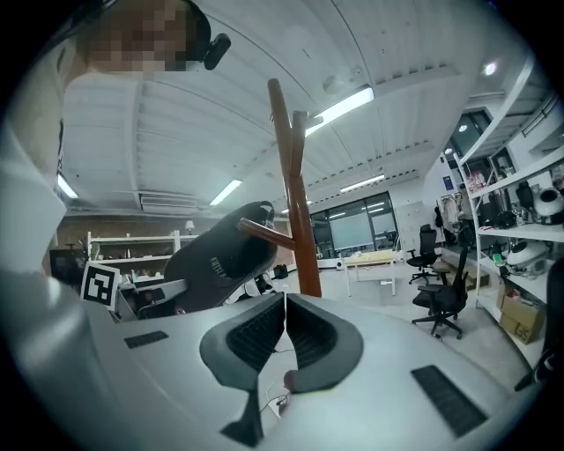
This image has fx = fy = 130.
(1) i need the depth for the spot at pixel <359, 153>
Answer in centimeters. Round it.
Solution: 236
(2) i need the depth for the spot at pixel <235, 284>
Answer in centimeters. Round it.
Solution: 24
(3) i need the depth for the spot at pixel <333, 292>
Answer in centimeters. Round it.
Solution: 292
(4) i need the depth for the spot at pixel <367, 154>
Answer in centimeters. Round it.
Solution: 239
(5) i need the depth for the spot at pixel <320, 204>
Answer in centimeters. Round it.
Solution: 539
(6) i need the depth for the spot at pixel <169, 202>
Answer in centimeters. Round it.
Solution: 247
